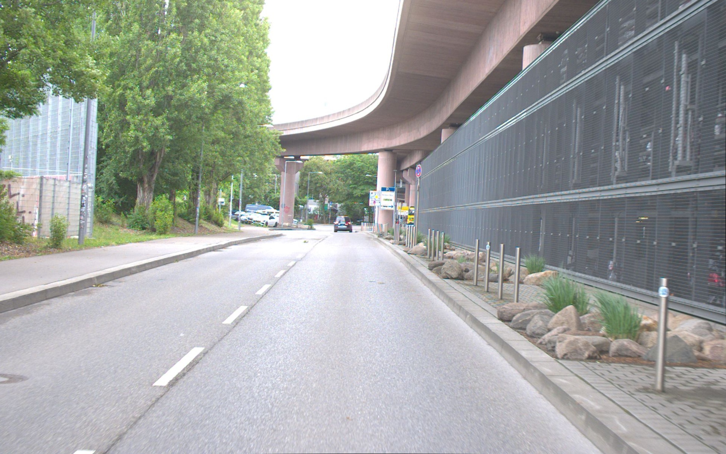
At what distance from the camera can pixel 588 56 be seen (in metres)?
29.8

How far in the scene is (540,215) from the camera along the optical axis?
36634 mm

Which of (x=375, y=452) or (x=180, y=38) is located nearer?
(x=375, y=452)

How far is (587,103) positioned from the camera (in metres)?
29.7

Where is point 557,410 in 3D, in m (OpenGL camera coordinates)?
(1.58, -1.49, -10.38)

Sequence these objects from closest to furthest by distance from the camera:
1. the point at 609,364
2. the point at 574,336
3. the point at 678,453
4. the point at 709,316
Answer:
the point at 678,453 < the point at 609,364 < the point at 574,336 < the point at 709,316

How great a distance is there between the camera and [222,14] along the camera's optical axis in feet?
206

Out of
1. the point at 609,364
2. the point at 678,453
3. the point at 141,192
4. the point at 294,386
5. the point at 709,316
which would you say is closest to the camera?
the point at 678,453

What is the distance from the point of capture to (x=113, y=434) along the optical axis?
893 centimetres

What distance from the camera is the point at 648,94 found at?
23.2m

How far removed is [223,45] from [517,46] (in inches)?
676

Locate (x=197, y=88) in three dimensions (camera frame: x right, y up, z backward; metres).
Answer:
(-7.79, 6.35, -61.82)

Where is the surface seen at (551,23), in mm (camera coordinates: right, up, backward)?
(6147, 6375, -41816)

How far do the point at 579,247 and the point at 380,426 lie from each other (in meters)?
20.9

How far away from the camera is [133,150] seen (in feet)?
211

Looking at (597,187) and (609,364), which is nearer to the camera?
(609,364)

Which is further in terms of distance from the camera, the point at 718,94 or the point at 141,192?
the point at 141,192

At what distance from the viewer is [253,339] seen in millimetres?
15472

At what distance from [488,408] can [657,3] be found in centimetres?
1398

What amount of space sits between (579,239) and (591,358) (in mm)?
17801

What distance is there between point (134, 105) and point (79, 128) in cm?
642

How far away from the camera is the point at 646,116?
914 inches

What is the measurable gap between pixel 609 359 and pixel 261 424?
427 centimetres
